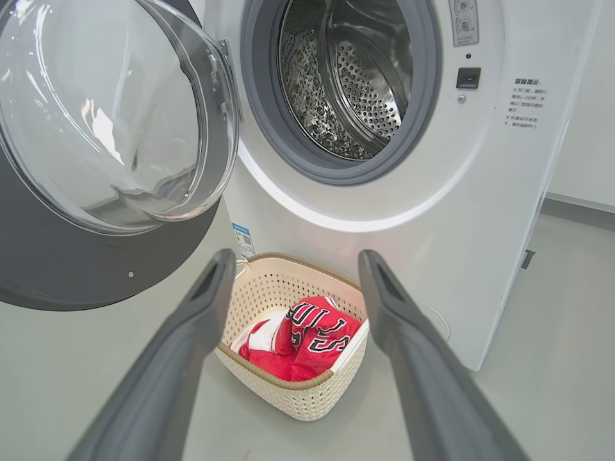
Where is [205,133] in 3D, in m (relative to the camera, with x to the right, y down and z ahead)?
(-0.130, -0.122, 0.396)

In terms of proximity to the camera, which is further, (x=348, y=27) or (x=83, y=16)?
(x=348, y=27)

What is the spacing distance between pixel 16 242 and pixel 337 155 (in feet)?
1.309

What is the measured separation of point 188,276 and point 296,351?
1.416ft

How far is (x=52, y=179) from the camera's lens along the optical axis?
10.51 inches

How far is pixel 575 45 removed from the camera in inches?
10.65

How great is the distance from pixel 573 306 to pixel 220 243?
821 millimetres

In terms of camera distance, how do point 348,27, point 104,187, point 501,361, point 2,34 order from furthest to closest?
point 501,361
point 348,27
point 104,187
point 2,34

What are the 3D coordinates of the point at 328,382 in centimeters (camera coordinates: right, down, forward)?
(2.6, 19.6, 38.9)

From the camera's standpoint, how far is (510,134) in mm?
322

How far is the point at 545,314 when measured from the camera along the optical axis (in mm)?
572

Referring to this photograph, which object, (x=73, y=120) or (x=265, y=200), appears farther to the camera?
(x=265, y=200)

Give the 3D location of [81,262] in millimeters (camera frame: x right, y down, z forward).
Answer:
(-229, 32, 295)

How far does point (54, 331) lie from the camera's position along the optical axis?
651 mm

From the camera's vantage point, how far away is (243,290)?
0.591 meters

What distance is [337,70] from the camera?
429mm

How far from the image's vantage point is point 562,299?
599 mm

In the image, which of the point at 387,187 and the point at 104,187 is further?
the point at 387,187

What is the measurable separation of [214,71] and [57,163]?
222 mm

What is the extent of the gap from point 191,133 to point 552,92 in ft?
1.203

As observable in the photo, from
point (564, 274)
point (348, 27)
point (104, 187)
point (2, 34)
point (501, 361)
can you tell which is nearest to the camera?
point (2, 34)

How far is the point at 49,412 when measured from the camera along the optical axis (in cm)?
48.0

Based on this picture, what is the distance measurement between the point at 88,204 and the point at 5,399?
1.764 feet
